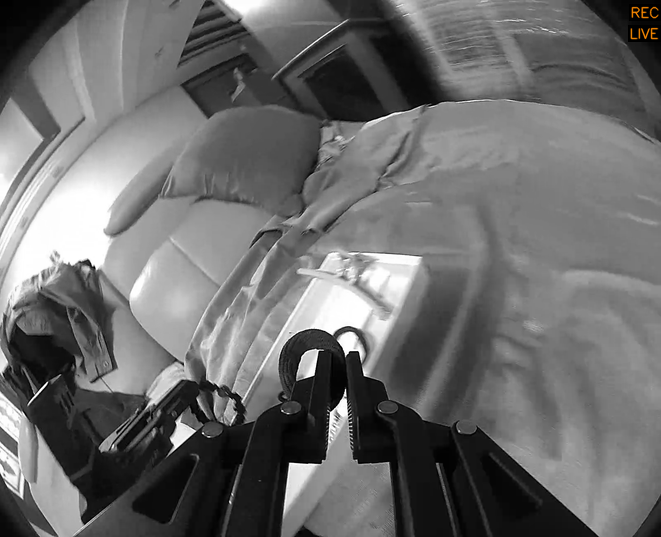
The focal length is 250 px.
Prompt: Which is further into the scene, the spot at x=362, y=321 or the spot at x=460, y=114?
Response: spot at x=460, y=114

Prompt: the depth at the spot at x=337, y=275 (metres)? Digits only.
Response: 0.29

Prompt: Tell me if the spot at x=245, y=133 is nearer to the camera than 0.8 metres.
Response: yes

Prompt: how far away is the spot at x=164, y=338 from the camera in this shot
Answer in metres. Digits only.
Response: 0.55

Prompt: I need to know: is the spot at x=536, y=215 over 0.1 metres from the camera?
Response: yes

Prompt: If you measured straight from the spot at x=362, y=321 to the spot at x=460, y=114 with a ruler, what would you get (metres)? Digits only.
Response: 0.51

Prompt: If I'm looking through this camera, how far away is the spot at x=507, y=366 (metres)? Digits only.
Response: 0.17

